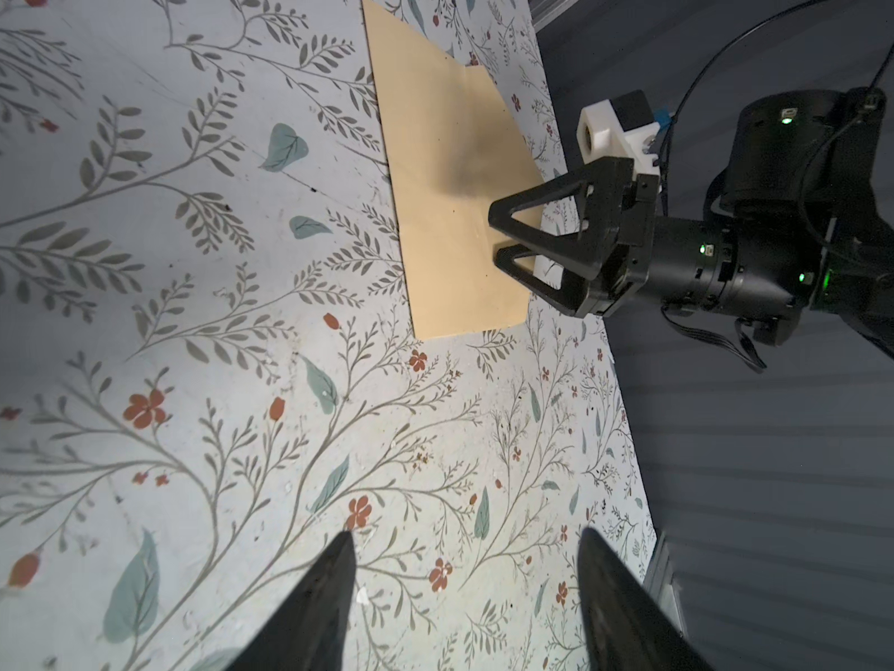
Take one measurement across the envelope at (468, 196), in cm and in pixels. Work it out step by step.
Actual size ≈ 21.9 cm
Opposite edges: (446, 54), (489, 329)
Apparent size = √((489 − 446)² + (329 − 54)²) = 278 px
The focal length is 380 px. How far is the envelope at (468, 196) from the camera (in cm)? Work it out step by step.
Distance from the camera = focal length × actual size ÷ apparent size = 380 × 21.9 ÷ 278 = 29.9 cm
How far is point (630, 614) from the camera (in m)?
0.07
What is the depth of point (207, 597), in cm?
14.7
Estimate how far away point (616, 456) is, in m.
0.47
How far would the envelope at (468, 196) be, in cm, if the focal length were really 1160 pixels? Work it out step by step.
Distance from the camera = focal length × actual size ÷ apparent size = 1160 × 21.9 ÷ 278 = 91.4 cm
